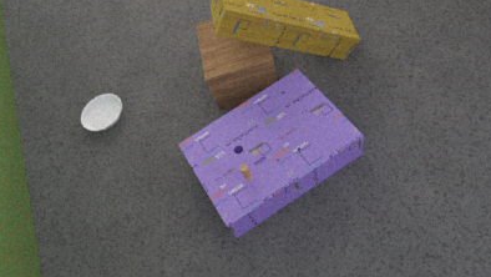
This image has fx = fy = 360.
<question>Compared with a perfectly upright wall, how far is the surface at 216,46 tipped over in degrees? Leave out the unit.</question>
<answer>90</answer>
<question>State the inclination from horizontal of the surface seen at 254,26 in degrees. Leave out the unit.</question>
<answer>90</answer>
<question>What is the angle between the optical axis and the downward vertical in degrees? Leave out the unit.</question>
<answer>34</answer>
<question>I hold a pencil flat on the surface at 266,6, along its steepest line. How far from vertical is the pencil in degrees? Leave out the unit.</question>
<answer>55</answer>
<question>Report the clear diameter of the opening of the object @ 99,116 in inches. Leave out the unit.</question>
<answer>3</answer>
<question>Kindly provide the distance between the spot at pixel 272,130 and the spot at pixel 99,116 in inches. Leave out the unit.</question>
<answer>13</answer>
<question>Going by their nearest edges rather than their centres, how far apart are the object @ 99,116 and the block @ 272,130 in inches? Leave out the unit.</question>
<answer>6</answer>
